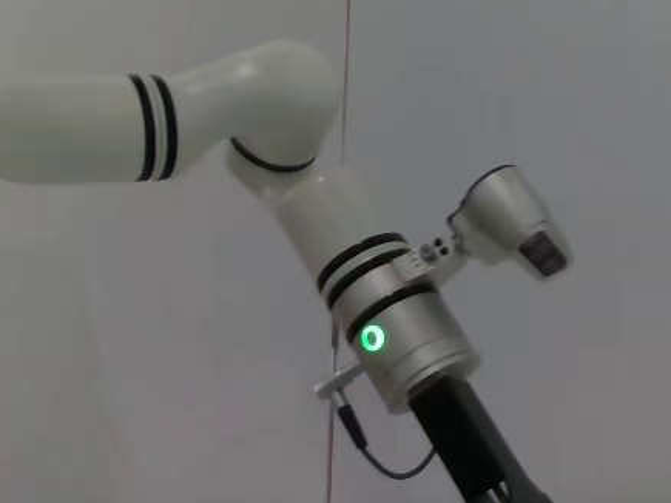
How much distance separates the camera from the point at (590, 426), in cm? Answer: That's 81.1 cm.
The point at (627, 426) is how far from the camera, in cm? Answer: 81.5 cm from the camera.
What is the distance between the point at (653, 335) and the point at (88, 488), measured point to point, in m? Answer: I'd say 0.490 m.
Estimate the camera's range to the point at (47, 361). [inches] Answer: Approximately 29.3 in.
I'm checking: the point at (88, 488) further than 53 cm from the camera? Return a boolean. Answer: true
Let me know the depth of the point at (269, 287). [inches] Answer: Approximately 30.0 in.
